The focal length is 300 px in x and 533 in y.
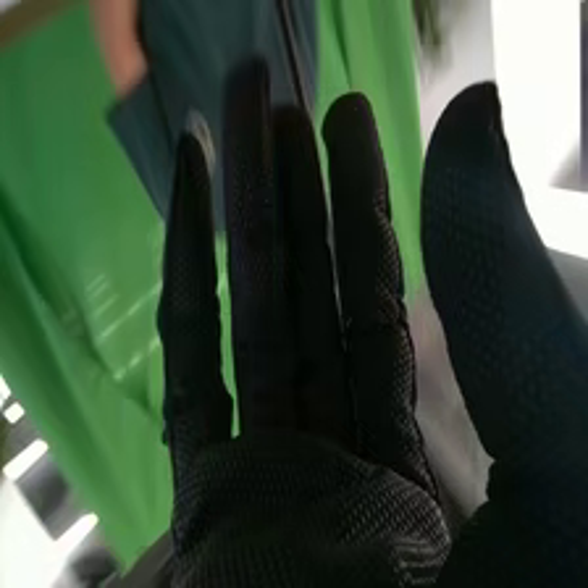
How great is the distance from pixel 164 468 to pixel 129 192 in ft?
2.425

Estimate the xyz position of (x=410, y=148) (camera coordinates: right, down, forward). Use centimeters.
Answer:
(59.1, -42.0, 153.3)

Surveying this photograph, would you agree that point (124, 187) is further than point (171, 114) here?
Yes

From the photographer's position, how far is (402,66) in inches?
54.62

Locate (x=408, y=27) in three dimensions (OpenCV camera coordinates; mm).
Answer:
(503, -674, 1332)

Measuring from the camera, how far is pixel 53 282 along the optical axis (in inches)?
44.52

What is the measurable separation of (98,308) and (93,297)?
30 millimetres

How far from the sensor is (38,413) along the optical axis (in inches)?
46.44

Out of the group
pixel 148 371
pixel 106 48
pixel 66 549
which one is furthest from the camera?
pixel 66 549

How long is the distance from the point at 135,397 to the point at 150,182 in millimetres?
781

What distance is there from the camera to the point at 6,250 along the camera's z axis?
106.4cm

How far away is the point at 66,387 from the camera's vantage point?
1204 millimetres

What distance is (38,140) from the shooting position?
1052 millimetres

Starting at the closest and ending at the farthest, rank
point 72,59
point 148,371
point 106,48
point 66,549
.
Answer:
1. point 106,48
2. point 72,59
3. point 148,371
4. point 66,549

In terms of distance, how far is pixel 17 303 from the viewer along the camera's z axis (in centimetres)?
109.8

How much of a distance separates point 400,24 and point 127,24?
3.725 feet

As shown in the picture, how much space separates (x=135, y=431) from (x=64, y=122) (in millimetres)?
762

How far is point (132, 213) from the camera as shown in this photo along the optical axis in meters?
1.189

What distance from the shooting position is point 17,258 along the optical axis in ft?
3.541

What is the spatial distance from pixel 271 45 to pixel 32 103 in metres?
0.917

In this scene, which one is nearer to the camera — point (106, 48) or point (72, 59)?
point (106, 48)

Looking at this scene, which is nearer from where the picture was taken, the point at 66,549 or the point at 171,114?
the point at 171,114

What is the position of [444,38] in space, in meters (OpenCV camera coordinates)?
(1.491, -1.441, 2.963)
